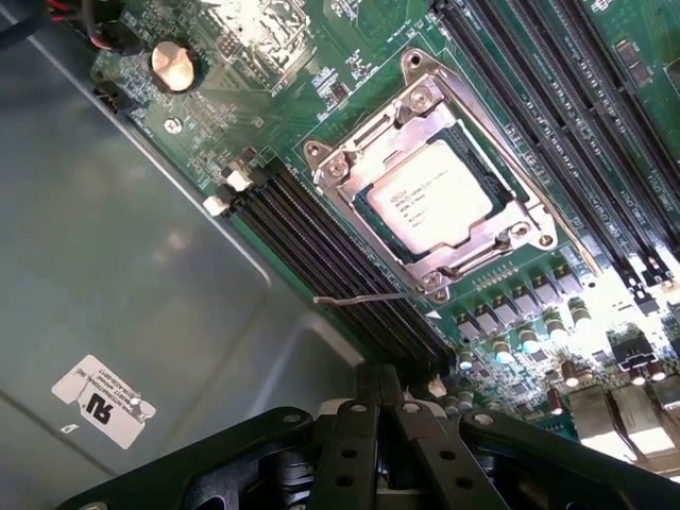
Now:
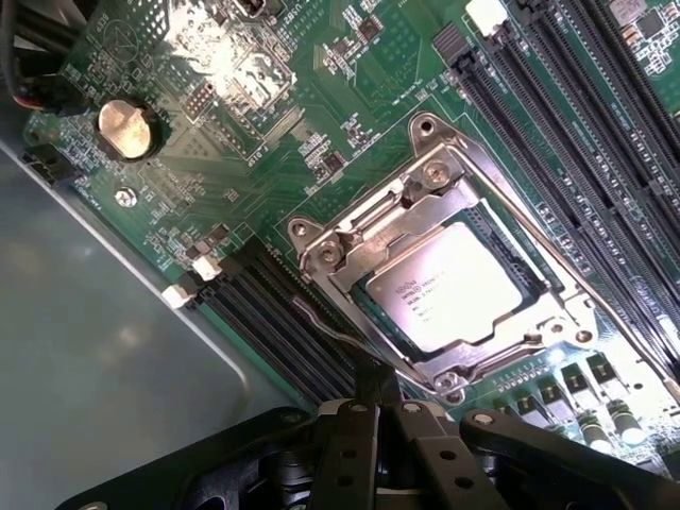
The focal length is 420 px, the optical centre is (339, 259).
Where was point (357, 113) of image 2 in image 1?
[359, 49]
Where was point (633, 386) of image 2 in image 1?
[588, 284]
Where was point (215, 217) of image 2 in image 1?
[244, 141]
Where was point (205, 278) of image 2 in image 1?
[237, 189]
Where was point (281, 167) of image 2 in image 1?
[297, 97]
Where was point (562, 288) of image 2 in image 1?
[527, 198]
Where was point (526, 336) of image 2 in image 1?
[497, 240]
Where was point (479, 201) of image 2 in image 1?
[456, 121]
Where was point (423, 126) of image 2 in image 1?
[412, 60]
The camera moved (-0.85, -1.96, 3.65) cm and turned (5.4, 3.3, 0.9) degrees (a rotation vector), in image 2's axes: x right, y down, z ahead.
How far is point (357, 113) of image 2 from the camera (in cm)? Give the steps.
In image 1: (359, 49)
Lens distortion: small
Without the rotation = (359, 49) rotated by (-5.4, -3.3, -0.9) degrees = (332, 96)
Shift in x = 332 − 357 = -25 px
Pixels from centre = 332 − 339 = -7 px
Depth = (focal length × move right − pixels from centre × move ahead) / shift = (420 × (-0.85) − (-7) × 3.65) / (-25) = (-357 − (-25.55)) / (-25) = -331.45 / (-25) = 13.3 cm
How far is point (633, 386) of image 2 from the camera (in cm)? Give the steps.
In image 1: (588, 284)
Lens distortion: small
Without the rotation = (588, 284) rotated by (-5.4, -3.3, -0.9) degrees = (559, 319)
Shift in x = 559 − 633 = -74 px
Pixels from centre = 559 − 339 = 220 px
Depth = (focal length × move right − pixels from centre × move ahead) / shift = (420 × (-0.85) − 220 × 3.65) / (-74) = (-357 − 803) / (-74) = -1160 / (-74) = 15.7 cm
